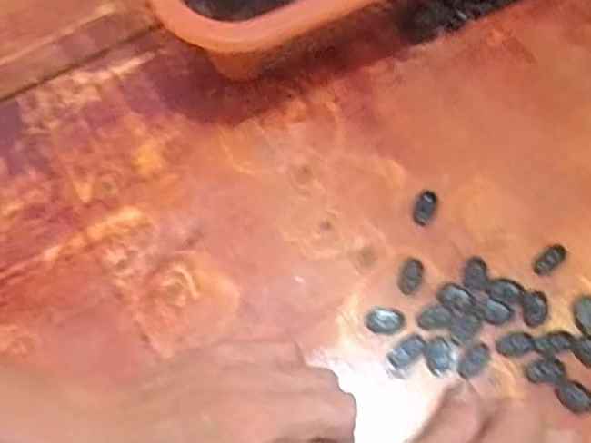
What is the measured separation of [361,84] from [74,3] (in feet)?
0.680

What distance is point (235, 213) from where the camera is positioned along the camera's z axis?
387 mm

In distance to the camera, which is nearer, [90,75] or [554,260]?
[554,260]

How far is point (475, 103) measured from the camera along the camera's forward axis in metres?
0.421

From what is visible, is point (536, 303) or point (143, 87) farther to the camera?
point (143, 87)

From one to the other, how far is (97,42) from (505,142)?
0.920 ft

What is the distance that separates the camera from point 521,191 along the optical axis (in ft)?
1.298

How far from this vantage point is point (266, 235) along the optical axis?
0.382 m

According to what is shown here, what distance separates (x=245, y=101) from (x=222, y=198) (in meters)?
0.069

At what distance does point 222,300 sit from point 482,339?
151 millimetres

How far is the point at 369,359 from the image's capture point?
0.355 metres

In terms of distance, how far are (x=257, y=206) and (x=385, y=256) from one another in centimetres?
8.4

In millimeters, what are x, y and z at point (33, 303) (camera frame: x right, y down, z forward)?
(-150, 47, 358)

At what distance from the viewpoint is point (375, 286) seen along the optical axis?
0.370 m

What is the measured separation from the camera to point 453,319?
36.3 cm

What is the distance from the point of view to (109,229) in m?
0.377

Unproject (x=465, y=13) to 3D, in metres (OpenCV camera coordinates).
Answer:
(0.119, -0.146, 0.440)

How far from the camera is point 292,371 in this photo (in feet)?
1.004

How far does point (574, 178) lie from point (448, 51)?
12.0 centimetres

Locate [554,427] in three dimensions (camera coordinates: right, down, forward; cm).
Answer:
(12.9, 10.3, 31.3)

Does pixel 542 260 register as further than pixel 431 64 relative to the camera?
No
